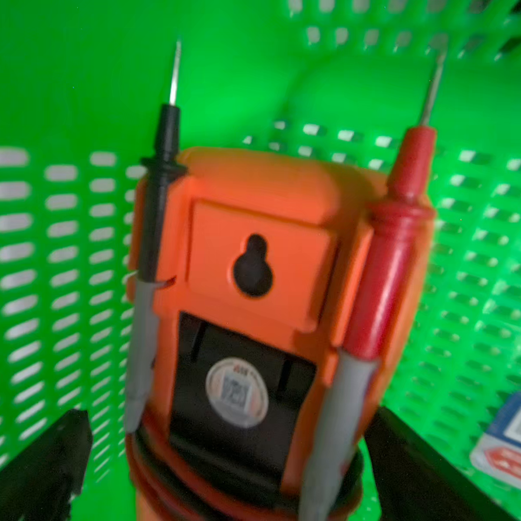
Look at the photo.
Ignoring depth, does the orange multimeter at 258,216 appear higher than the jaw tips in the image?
Yes.
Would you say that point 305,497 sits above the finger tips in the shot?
No.
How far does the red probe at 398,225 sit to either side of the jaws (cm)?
3.6 cm right.
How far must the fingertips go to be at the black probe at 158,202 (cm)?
6.8 cm.
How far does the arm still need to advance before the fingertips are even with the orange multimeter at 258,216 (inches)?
0.4 in.
